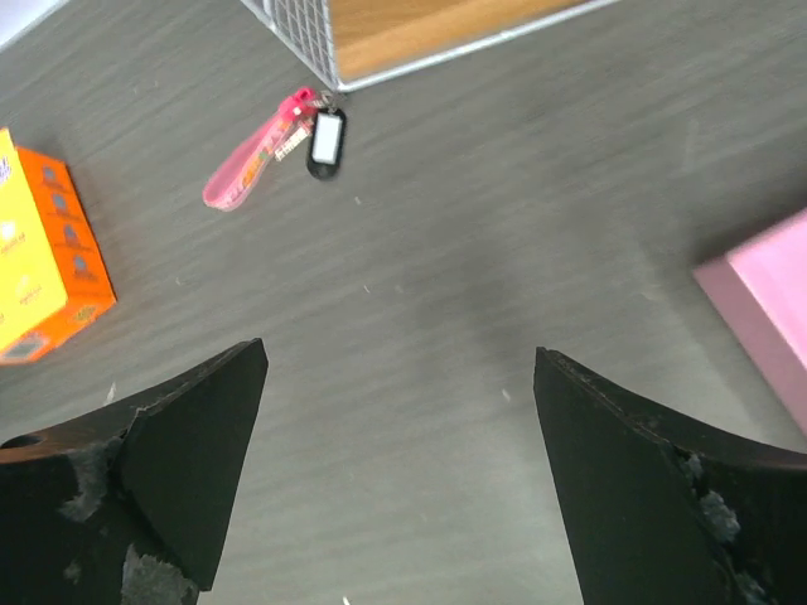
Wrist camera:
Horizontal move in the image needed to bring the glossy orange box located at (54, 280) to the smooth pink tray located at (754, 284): right.
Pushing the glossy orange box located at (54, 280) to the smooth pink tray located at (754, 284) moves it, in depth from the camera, closer
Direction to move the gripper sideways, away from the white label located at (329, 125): right.
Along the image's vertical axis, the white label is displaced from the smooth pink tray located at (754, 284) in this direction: up.
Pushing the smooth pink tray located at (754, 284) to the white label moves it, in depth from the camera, farther
